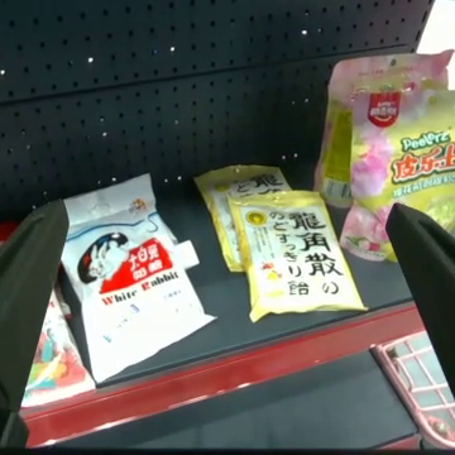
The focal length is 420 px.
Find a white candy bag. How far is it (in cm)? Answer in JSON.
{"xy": [142, 307], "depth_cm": 45.3}
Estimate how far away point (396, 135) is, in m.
0.450
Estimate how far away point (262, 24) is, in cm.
52.2
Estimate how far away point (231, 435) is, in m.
0.773
